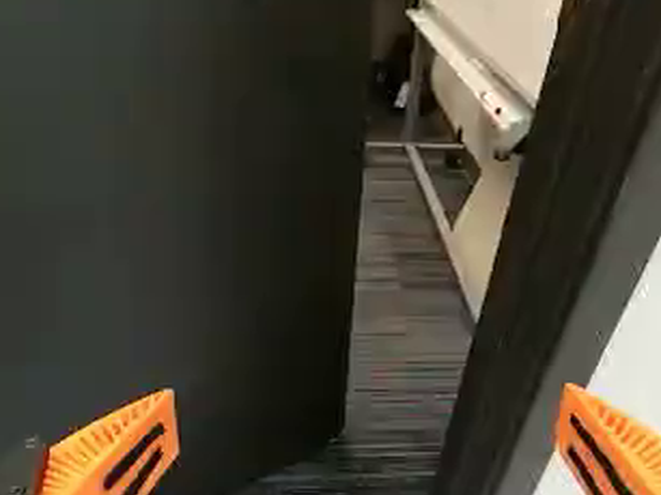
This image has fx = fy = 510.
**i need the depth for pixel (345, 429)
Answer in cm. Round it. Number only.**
122

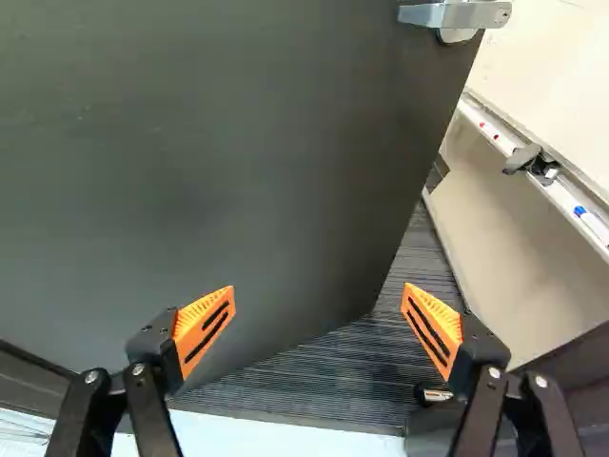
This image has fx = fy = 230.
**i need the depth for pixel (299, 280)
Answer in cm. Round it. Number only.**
63

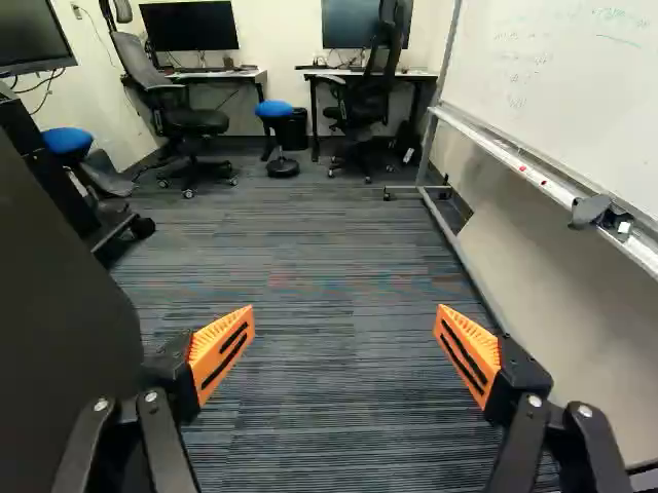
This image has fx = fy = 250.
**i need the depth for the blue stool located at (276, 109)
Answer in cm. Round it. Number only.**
196

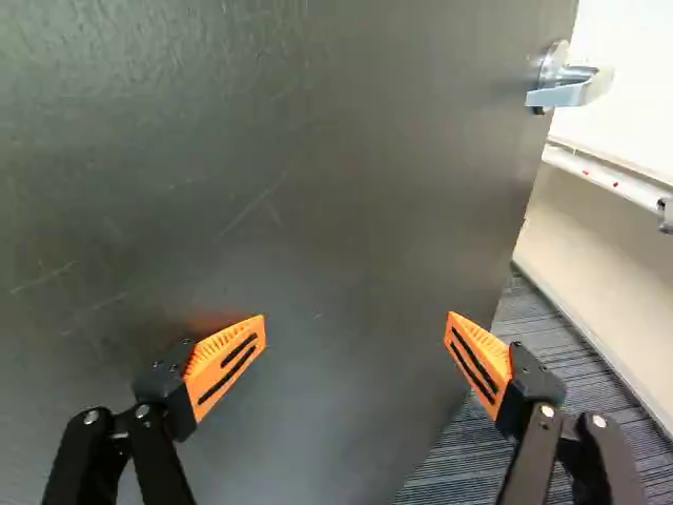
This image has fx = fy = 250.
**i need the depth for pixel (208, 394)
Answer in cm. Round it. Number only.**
13

